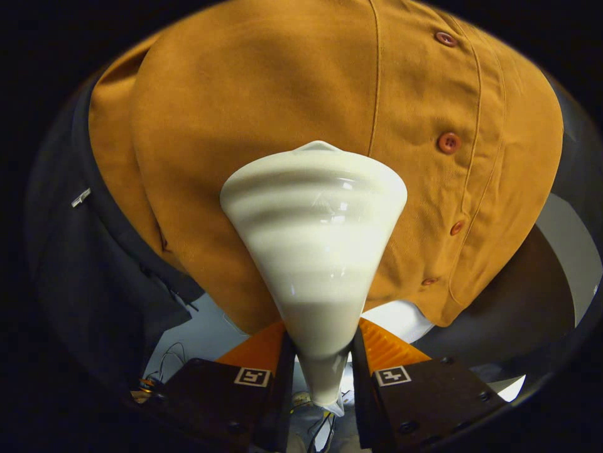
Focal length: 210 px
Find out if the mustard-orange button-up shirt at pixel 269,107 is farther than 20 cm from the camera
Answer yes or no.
no

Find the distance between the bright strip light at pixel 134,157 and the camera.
not visible

